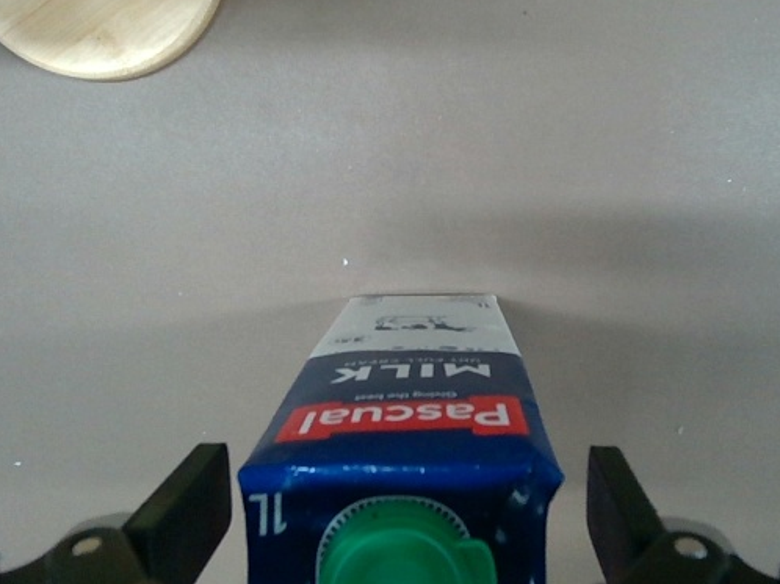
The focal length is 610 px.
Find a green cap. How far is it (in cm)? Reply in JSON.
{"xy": [398, 559], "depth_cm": 11.5}
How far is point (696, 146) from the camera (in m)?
0.306
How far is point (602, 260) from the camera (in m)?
0.312
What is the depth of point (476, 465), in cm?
12.4
